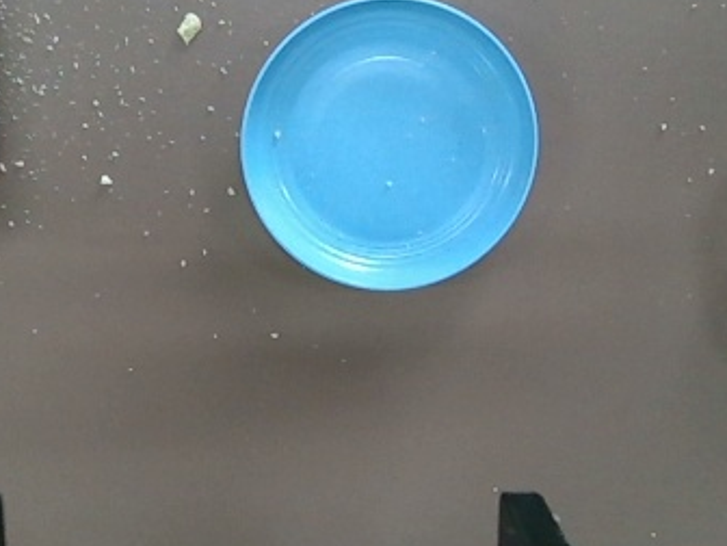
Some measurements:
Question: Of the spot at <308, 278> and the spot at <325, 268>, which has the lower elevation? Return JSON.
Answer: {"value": "spot at <308, 278>"}

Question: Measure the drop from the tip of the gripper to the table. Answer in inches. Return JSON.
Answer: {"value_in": 17.0}

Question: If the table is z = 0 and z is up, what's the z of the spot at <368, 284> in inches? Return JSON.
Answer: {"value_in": 0.9}

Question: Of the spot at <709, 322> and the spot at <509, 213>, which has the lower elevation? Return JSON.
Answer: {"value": "spot at <709, 322>"}

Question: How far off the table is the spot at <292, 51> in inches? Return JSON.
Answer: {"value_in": 0.8}

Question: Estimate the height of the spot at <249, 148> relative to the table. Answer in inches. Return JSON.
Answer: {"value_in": 0.9}

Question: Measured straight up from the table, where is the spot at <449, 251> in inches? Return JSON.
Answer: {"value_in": 0.7}

